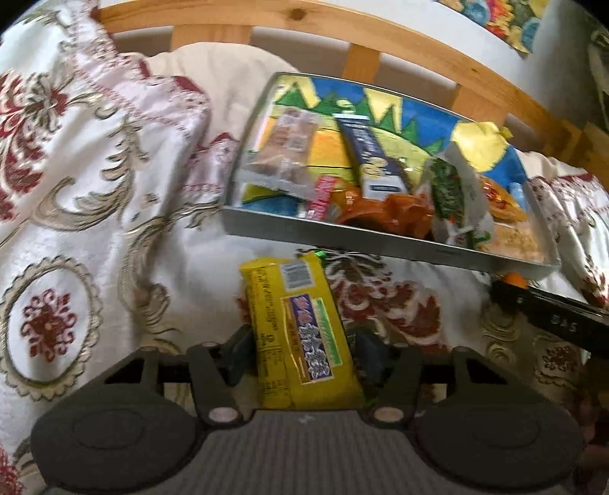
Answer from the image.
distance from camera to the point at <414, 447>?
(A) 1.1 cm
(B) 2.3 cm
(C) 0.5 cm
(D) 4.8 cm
D

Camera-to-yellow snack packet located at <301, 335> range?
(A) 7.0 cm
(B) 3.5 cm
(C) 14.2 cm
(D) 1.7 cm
C

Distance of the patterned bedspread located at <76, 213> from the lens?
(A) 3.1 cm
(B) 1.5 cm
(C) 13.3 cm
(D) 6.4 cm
C

